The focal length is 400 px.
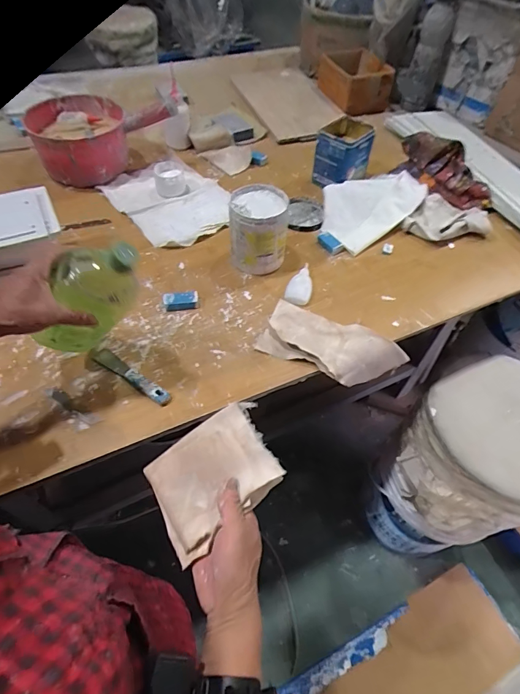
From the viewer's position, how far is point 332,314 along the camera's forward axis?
0.67m

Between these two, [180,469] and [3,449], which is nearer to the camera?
[180,469]

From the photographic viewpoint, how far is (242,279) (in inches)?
27.60

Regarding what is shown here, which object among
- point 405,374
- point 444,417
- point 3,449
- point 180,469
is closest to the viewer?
point 180,469

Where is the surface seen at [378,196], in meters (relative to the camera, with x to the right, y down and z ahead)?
(0.239, -0.302, 0.800)

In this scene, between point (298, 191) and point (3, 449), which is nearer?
point (3, 449)

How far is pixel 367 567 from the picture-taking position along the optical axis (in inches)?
44.49

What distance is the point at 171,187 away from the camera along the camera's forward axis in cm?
79.9

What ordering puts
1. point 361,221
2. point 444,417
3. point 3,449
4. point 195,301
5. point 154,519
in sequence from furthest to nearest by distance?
point 154,519 > point 361,221 > point 444,417 > point 195,301 > point 3,449

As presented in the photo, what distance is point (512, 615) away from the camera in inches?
41.72

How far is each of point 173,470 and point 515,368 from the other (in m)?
0.70

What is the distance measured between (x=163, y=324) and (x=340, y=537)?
87.9 cm

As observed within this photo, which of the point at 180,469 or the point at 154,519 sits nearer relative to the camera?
the point at 180,469

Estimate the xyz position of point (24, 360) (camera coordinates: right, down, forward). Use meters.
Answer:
(-0.341, 0.019, 0.576)

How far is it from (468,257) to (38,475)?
0.78 m

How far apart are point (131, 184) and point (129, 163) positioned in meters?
0.07

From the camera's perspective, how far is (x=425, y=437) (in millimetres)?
775

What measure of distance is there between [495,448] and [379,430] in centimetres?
69.1

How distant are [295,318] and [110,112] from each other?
59.4cm

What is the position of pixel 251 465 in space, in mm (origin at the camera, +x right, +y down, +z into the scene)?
(-8, 116, 389)

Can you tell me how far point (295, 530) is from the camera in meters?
1.18

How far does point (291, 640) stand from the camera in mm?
1009

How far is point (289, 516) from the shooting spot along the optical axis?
47.34 inches
